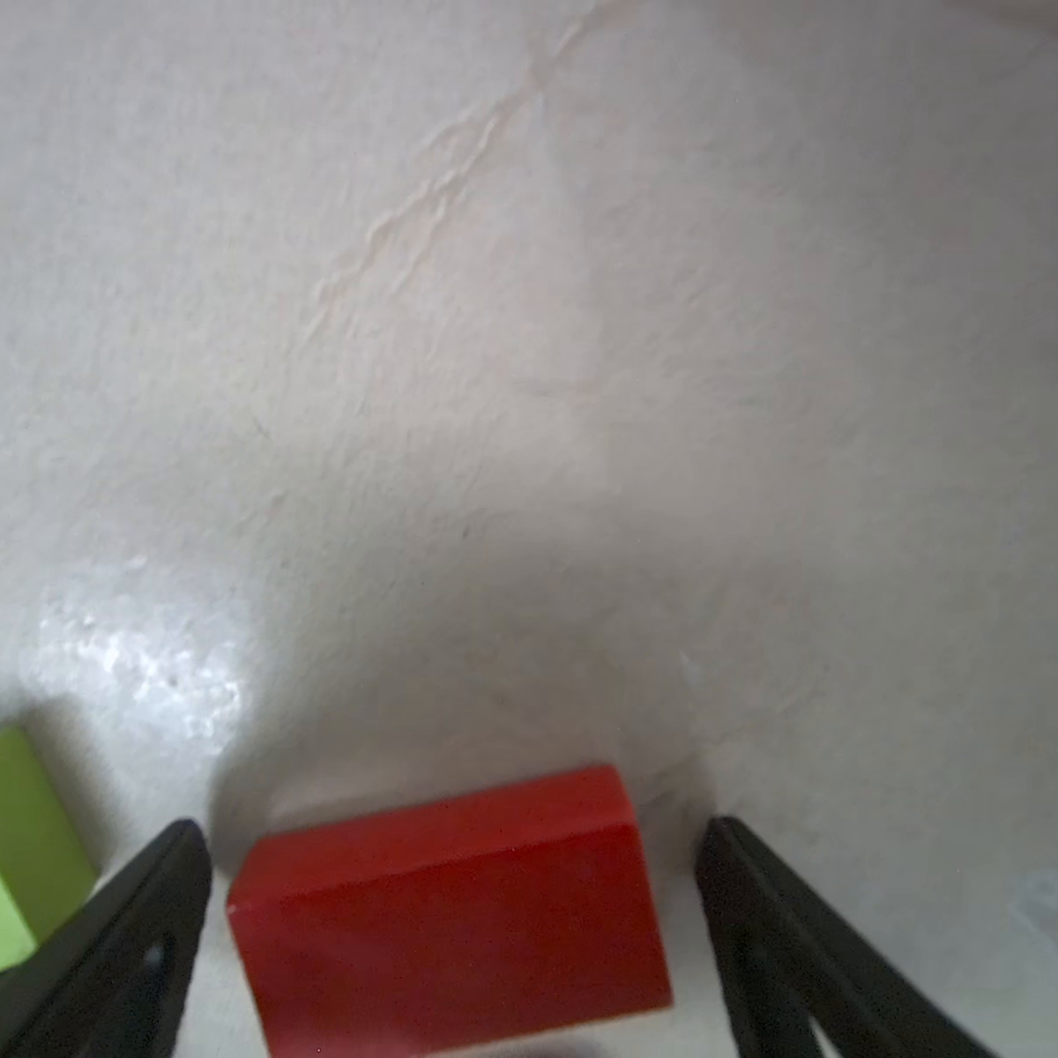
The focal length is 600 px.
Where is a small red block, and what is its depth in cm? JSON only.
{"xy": [454, 923], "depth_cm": 8.6}
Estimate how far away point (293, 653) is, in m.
0.096
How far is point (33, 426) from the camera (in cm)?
9.2
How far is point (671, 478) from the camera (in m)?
0.090
